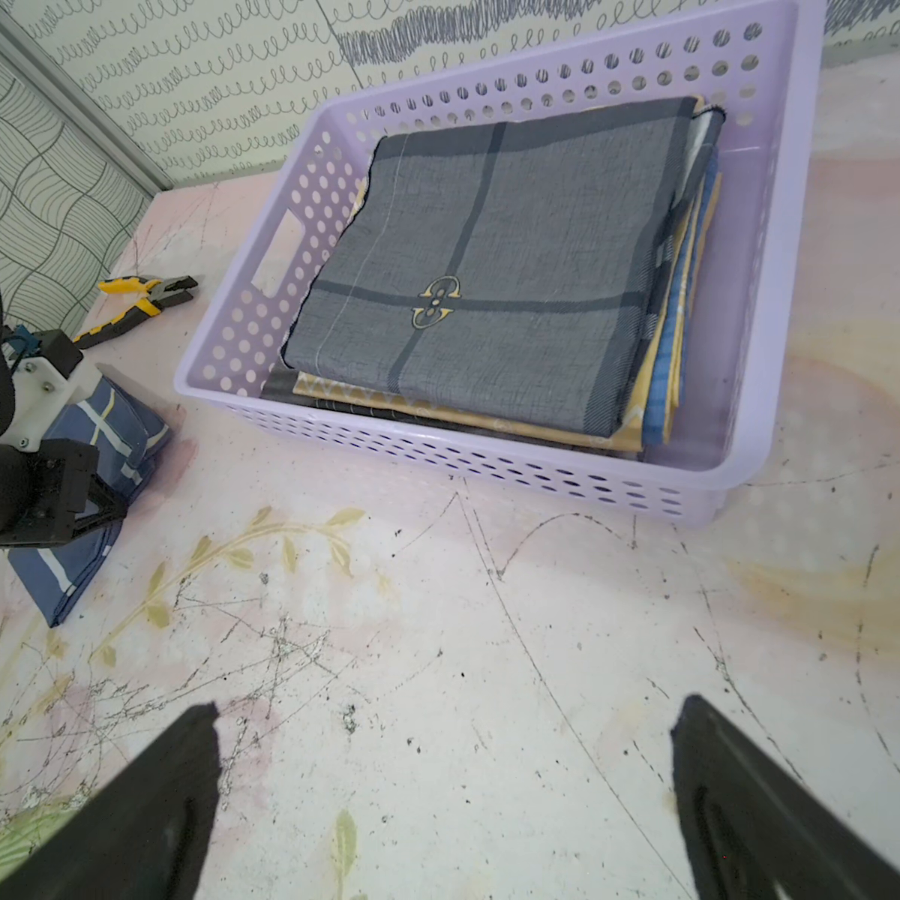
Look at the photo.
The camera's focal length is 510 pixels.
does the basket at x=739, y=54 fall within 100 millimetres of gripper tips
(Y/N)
N
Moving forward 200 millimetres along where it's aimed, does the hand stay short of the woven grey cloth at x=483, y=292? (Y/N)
Y
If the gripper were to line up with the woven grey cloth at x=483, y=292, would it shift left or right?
right
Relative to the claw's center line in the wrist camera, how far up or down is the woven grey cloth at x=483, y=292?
29 millimetres up
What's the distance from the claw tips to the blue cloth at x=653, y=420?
approximately 181 millimetres
